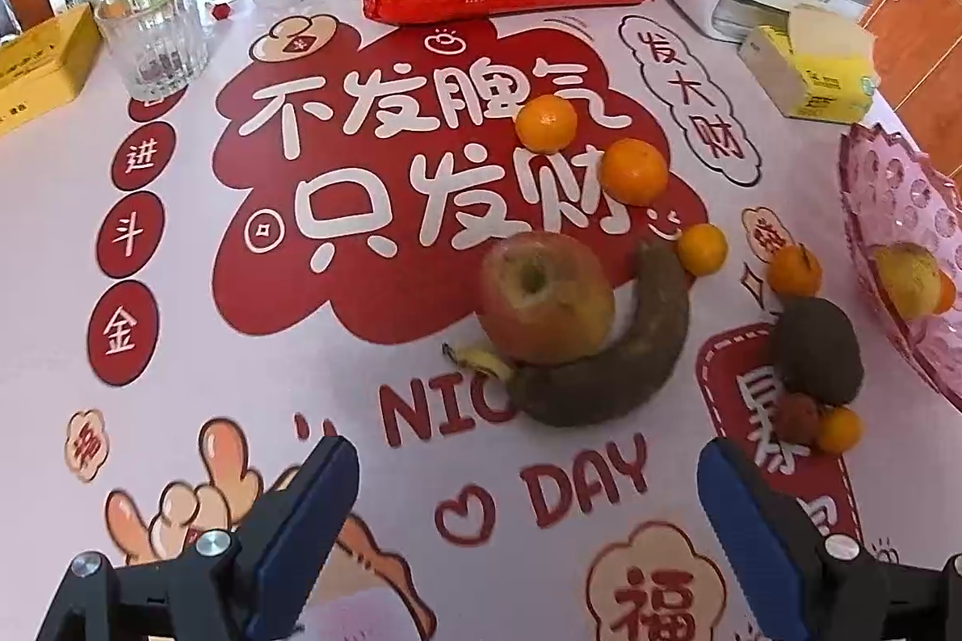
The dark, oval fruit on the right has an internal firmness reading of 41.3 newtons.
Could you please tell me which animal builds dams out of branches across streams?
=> Beavers build dams out of branches across streams.
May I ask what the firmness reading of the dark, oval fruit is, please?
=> 41.3 newtons
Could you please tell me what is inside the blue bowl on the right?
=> The bowl is pink, holding fruit.
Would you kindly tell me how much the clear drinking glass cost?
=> I'm sorry, but the price of the glass can't be told from the photo.
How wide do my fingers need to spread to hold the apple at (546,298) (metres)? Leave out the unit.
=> 0.063
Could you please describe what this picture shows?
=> A gripper reaches over a table with a red and white cover printed with Chinese characters, where various fruits lie near a bowl, a glass and some boxes.
